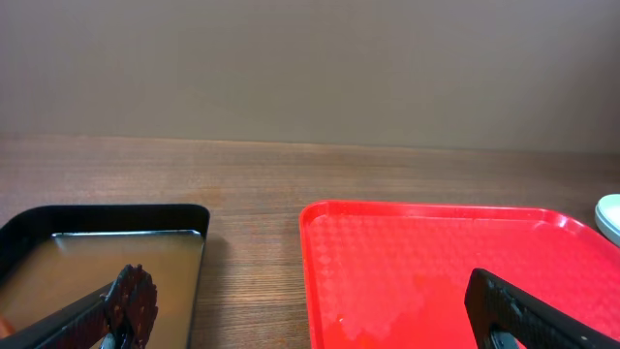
Does the point at (23, 258) appear closer to the camera than the point at (121, 203) in this picture?
Answer:
yes
Does the point at (534, 15) appear closer to the camera than the point at (351, 290) in this picture?
Answer:
no
Now find how far the point at (324, 141) is from the point at (534, 15). I need it in inches. Round it. Answer in a sentence.
Answer:
The actual distance between the point at (534, 15) and the point at (324, 141) is close to 17 inches.
Give the depth of the point at (553, 177) relative to the camera. I need it in inches. Round it. Answer in a sentence.
Answer:
In camera coordinates, the point at (553, 177) has a depth of 24 inches.
